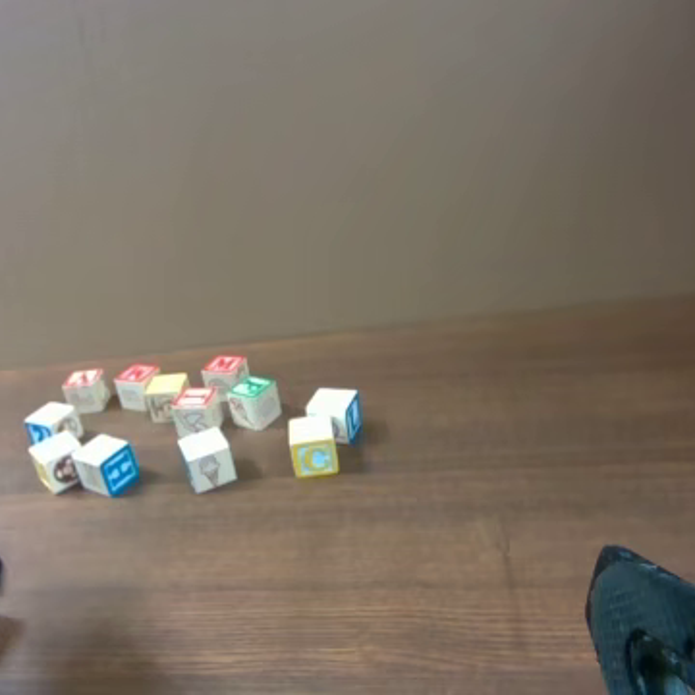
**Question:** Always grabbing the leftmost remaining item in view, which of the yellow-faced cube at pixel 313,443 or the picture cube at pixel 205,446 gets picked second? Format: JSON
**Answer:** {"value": "the yellow-faced cube"}

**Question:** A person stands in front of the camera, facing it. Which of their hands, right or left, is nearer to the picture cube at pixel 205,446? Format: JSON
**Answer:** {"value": "right"}

